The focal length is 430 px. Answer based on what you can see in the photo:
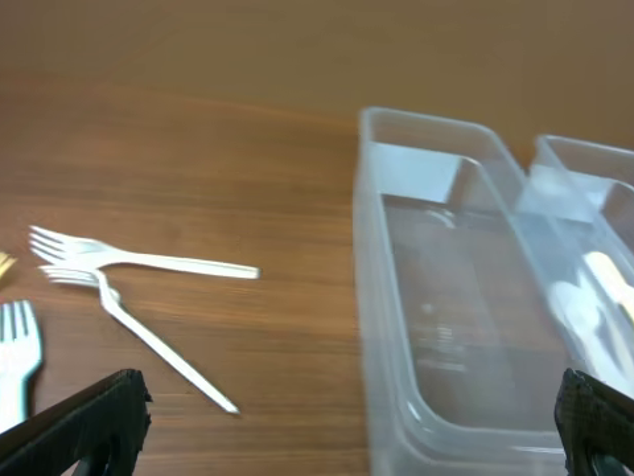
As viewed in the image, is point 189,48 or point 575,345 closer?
point 575,345

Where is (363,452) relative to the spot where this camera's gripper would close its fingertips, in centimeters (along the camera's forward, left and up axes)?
(15.0, -2.0, -9.0)

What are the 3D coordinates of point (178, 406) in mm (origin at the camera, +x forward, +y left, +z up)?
(255, 79, -98)

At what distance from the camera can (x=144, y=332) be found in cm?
28.6

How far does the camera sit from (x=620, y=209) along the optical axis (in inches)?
17.09

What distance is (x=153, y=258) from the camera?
1.119 ft

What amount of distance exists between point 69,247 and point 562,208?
0.396 meters

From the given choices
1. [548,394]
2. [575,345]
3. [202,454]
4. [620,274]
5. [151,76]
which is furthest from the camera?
[151,76]

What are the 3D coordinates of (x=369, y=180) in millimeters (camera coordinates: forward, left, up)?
(299, -37, 40)

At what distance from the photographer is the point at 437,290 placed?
1.172ft

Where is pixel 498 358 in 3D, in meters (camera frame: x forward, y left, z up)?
(0.308, -0.135, -0.090)

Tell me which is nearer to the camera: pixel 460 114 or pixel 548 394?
pixel 548 394

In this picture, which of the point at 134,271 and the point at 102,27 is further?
the point at 102,27

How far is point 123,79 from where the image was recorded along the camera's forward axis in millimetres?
580

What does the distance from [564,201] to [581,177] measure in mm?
119

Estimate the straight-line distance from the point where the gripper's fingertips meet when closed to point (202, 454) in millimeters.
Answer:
176

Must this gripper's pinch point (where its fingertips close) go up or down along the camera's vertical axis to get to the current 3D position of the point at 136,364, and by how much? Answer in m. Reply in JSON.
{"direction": "down", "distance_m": 0.043}

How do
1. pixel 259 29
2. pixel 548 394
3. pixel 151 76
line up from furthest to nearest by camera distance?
pixel 151 76
pixel 259 29
pixel 548 394

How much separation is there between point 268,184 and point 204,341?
0.201 meters

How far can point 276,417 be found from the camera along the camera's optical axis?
256mm

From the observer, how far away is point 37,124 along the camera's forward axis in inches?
18.69

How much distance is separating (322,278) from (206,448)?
0.507ft

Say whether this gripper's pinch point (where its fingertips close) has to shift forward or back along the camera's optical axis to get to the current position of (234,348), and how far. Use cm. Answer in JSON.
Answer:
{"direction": "forward", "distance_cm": 19.4}

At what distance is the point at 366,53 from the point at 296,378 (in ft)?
1.433

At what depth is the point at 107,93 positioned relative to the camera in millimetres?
557

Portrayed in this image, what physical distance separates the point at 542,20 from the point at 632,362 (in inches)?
16.93

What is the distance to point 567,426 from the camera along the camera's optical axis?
8.6 centimetres
